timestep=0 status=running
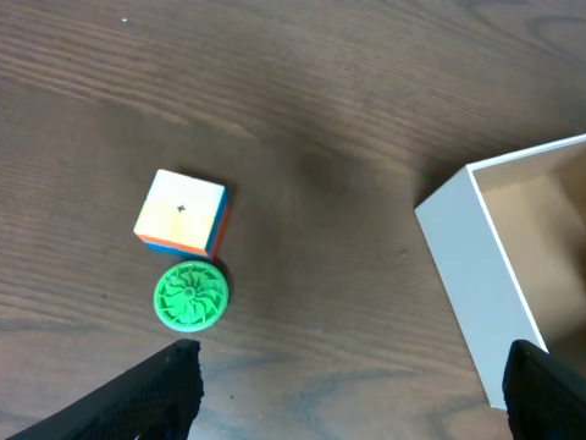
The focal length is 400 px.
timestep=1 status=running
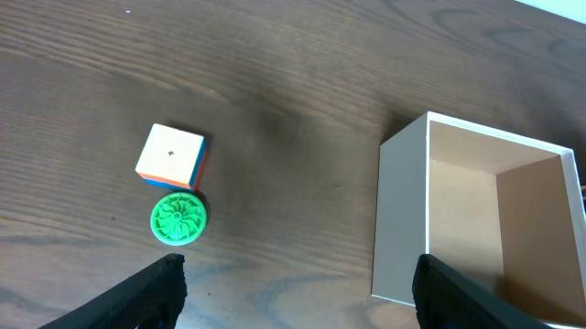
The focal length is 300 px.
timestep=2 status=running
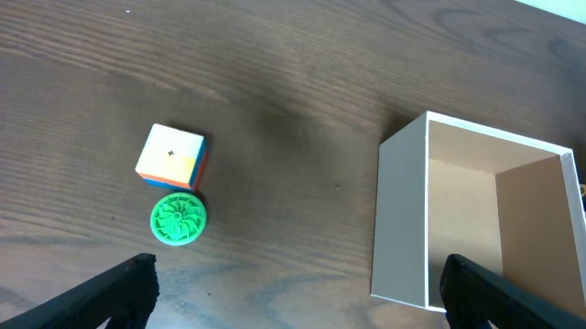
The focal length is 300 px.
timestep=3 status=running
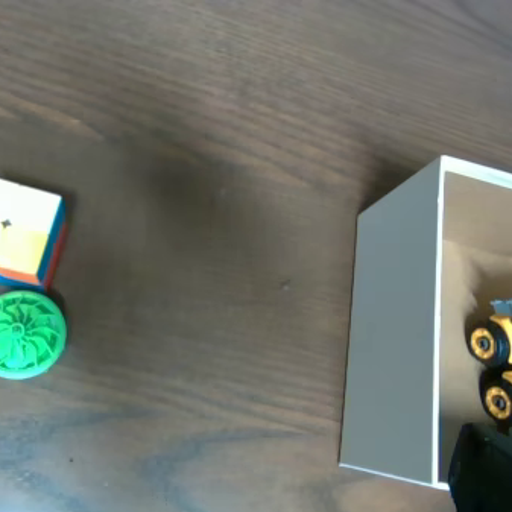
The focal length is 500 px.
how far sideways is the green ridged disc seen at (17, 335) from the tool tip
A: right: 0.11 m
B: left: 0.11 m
B
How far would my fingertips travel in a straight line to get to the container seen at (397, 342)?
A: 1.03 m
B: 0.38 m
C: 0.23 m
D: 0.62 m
C
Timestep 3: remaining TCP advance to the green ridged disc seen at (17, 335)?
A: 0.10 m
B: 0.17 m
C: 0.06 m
B
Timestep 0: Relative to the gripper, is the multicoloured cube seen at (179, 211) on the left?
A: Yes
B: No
A
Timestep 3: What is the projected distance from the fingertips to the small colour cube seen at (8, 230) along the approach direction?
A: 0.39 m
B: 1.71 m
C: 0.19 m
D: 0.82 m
C
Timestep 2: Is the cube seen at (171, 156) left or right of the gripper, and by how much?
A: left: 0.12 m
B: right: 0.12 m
A
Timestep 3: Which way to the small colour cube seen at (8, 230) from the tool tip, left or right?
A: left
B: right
A
